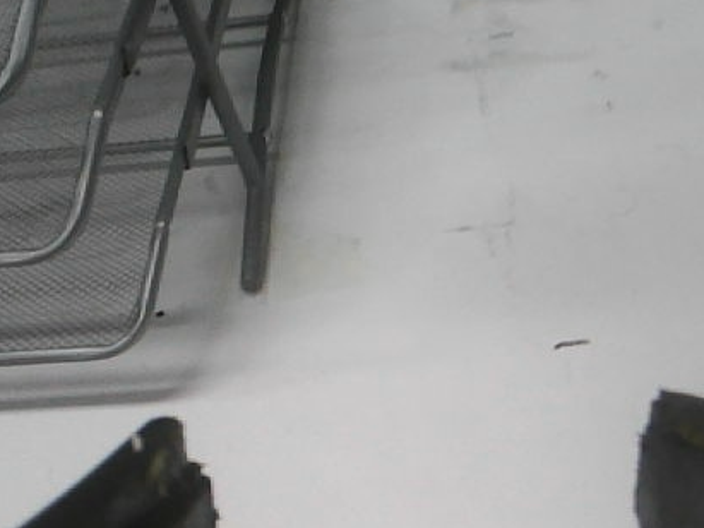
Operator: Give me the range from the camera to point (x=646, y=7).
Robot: Relative to the camera, point (x=646, y=7) sits at a depth of 18.6 inches.
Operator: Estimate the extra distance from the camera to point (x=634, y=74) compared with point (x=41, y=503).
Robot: Along the optical axis, point (x=634, y=74) is offset behind point (x=41, y=503) by 2.5 inches.
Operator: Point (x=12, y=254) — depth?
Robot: The z-distance from the camera to point (x=12, y=254) is 12.9 inches.
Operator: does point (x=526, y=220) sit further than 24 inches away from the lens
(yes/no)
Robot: no
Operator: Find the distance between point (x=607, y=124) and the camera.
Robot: The distance from the camera to point (x=607, y=124) is 17.0 inches.
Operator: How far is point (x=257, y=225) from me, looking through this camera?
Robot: From the viewpoint of this photo, point (x=257, y=225) is 17.0 inches away.
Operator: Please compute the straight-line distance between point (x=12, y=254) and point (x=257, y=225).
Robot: The real-world distance between point (x=12, y=254) and point (x=257, y=225) is approximately 5.2 inches.
